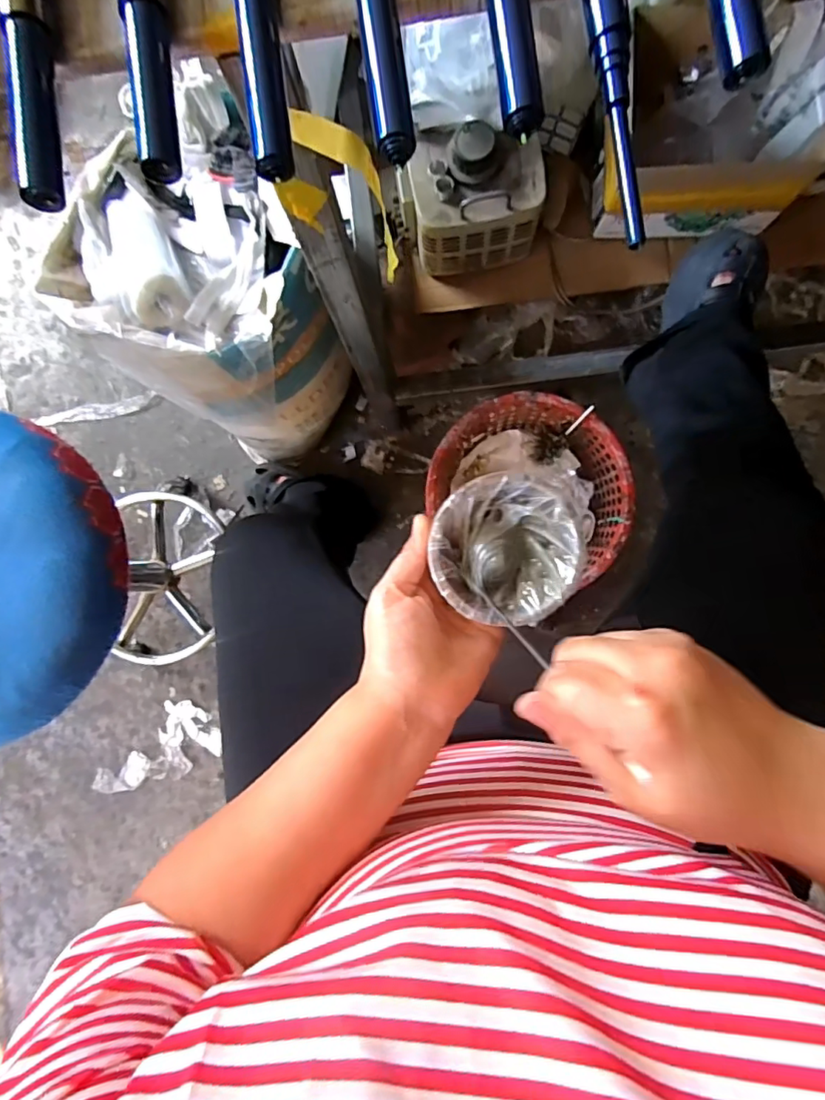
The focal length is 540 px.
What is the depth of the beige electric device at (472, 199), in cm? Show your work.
Opposite edges: (473, 119), (473, 272)
Physical size ≈ 22.8 cm
Apparent size = 272 − 119 = 153 px
Depth = focal length × physical size ÷ apparent size = 540 × 22.8 ÷ 153 = 80.5 cm
